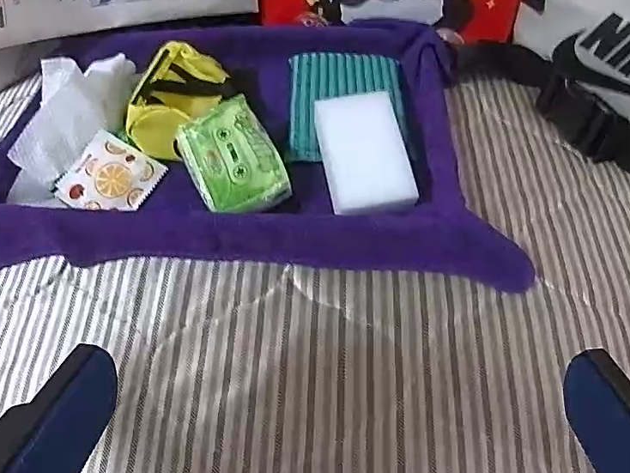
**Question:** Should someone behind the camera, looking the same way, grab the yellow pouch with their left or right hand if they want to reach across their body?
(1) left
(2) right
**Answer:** 2

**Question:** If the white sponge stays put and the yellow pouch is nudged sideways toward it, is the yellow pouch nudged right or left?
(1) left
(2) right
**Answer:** 2

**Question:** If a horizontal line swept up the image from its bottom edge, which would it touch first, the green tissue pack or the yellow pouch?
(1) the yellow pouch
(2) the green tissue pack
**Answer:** 2

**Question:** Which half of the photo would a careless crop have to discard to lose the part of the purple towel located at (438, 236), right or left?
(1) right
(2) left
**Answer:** 1

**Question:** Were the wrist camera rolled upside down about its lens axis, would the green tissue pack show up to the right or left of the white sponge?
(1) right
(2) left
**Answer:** 1

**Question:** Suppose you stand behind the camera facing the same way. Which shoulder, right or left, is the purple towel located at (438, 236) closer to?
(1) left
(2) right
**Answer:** 2

